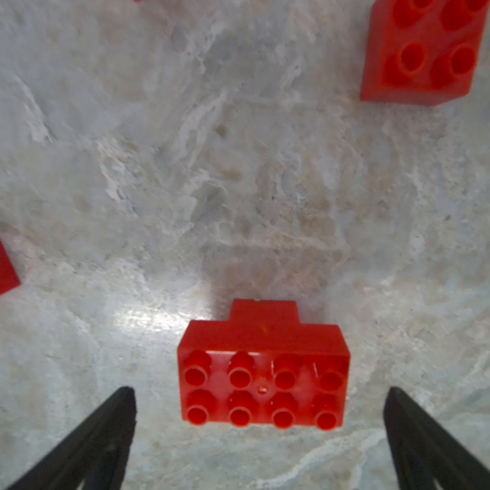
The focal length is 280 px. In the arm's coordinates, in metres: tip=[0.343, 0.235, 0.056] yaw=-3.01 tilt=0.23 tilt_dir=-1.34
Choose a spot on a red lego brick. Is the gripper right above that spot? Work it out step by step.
Red lego brick: at (263, 368)
Where the gripper would land: (267, 387)
Gap right in the picture ≈ -0.002 m
Gap up in the picture ≈ 0.007 m
Picture right, in the arm's axes = (cos(yaw), sin(yaw)) = (cos(-3.01), sin(-3.01)) = (-0.991, -0.131)
Picture up, in the arm's axes = (-sin(yaw), cos(yaw)) = (0.131, -0.991)
Move = gap right × picture right + gap up × picture up = -0.002 × (-0.991, -0.131) + 0.007 × (0.131, -0.991) = (0.003, -0.007) m
Target = tip + move = (0.343, 0.235) + (0.003, -0.007) = (0.346, 0.228) m
Length of the move = √(0.003² + (-0.007)²) = 0.008 m
Lined up (within 0.02 m)? 0.008 < 0.02, so yes
